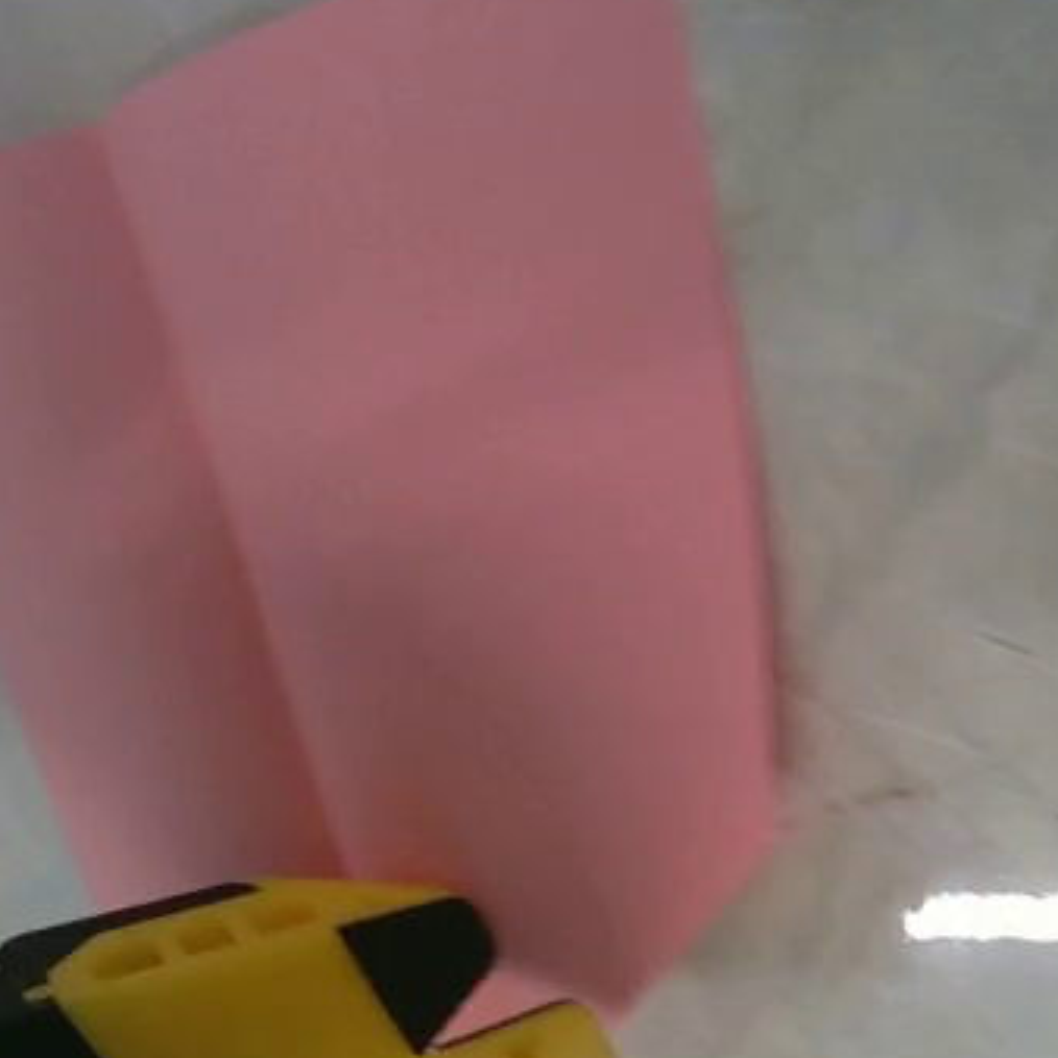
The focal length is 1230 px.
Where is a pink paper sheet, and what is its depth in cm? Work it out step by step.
Position in the image: (320, 389)
Edges: (225, 44), (602, 999)
Size in the image = √((602 − 225)² + (999 − 44)²) = 1027 px
Actual size ≈ 14.2 cm
Distance = focal length × actual size ÷ size in the image = 1230 × 14.2 ÷ 1027 = 17.0 cm
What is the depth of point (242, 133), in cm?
16.0
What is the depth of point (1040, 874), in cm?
13.7
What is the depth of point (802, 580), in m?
0.140
